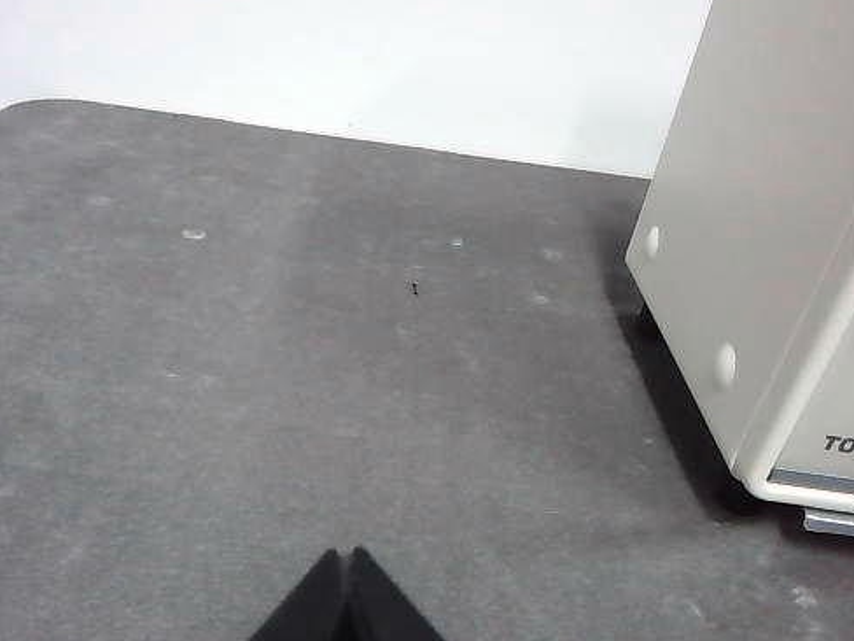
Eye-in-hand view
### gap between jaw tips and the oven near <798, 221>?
0.241 meters

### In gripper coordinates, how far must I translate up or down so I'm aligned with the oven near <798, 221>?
up 0.024 meters

